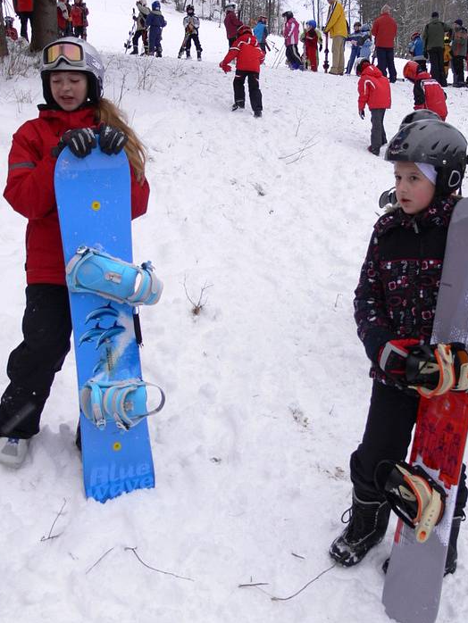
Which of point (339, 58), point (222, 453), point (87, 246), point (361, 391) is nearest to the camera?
point (87, 246)

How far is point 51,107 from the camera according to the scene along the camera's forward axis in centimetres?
239

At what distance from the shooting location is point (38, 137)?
233cm

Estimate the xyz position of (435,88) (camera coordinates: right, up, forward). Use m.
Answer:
(2.90, 3.20, 7.42)

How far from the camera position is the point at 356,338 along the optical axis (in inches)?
158

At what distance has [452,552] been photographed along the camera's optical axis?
2080 millimetres

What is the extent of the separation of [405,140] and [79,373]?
166 cm

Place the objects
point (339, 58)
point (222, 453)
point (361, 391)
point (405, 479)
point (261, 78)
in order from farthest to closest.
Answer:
point (339, 58), point (261, 78), point (361, 391), point (222, 453), point (405, 479)

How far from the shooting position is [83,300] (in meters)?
2.31

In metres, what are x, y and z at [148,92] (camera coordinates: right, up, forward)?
(-1.16, 2.99, 7.11)

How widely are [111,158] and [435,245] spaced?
1450 mm

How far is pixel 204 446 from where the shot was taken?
279cm

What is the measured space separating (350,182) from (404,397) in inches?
203

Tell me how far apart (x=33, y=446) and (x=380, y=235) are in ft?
6.24

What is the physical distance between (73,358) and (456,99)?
1274 centimetres

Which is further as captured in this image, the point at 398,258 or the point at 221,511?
the point at 221,511

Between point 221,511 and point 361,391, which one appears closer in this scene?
point 221,511

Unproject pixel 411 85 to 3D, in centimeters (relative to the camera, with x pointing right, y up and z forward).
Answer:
(485, 620, 1414)

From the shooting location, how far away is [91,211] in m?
2.33

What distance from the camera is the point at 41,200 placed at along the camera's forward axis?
2.23 meters

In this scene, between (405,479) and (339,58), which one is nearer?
(405,479)

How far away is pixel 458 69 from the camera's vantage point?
15256mm

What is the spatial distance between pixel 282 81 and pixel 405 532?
1032 centimetres
